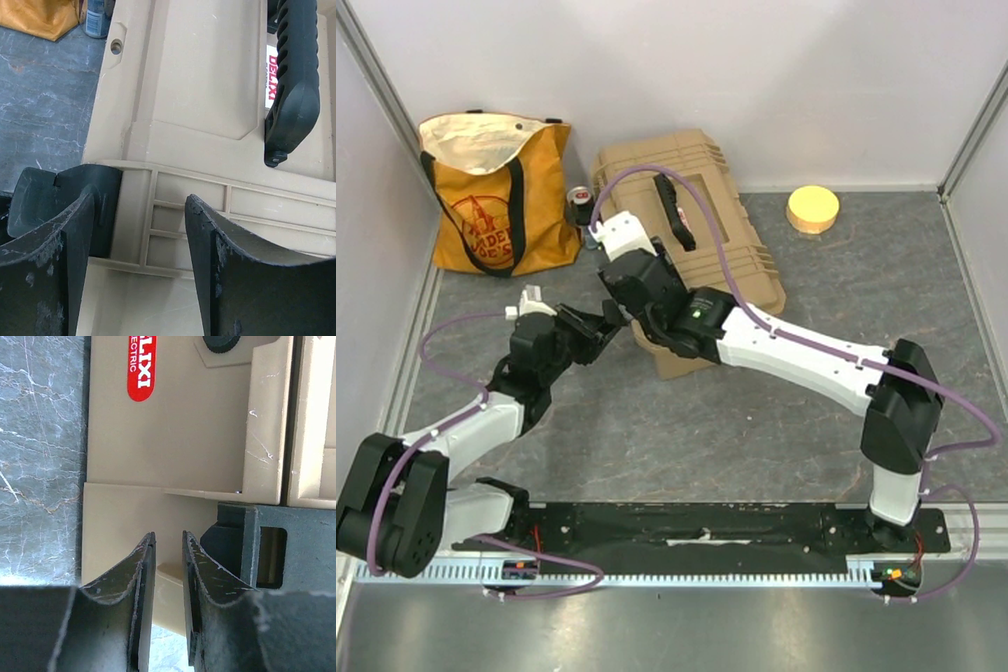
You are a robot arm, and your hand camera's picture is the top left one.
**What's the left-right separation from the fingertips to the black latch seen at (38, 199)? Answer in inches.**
Around 2.6 in left.

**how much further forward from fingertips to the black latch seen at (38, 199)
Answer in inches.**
Close to 0.7 in.

